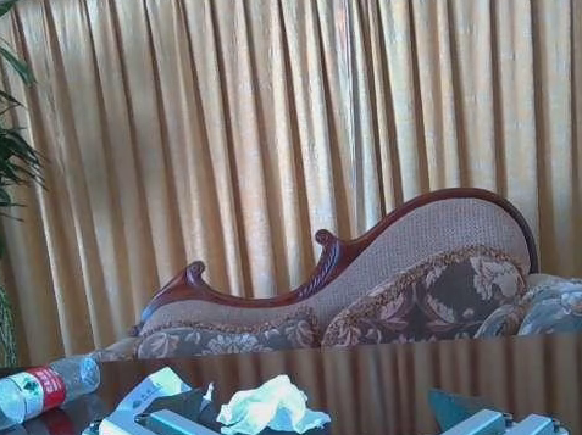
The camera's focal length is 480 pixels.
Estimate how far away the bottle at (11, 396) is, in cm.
60.7
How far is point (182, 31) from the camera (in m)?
2.446
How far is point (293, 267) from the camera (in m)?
2.558
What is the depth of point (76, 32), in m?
2.521
